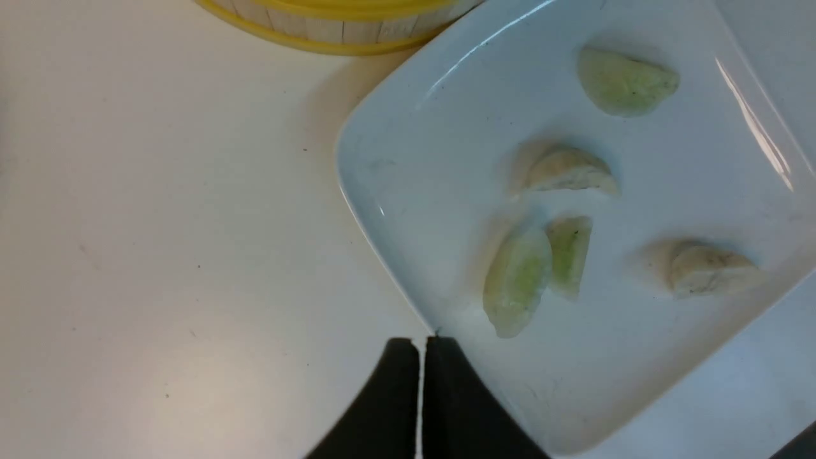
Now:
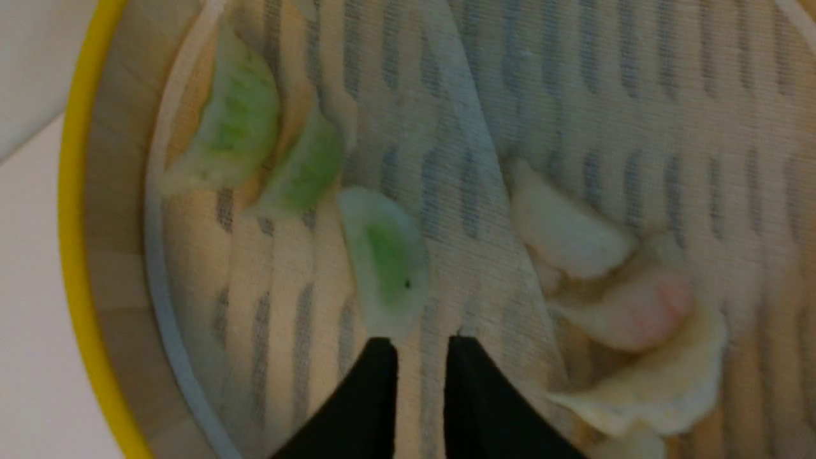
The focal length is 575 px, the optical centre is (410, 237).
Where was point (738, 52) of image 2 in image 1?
out of view
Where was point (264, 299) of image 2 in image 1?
out of view
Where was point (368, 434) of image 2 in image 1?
on the gripper
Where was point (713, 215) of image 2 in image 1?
out of view
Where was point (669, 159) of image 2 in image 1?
out of view
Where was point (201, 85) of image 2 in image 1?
out of view
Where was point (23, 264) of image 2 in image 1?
out of view
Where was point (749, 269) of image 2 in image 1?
out of view
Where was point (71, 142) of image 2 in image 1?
out of view
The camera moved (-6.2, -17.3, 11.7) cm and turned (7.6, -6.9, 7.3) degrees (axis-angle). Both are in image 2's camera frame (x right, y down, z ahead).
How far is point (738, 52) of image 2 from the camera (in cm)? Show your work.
Match in image 1: out of view, so can't triangulate
Estimated depth: about 21.1 cm
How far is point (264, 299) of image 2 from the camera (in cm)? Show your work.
Match in image 1: out of view, so can't triangulate
Estimated depth: about 19.1 cm
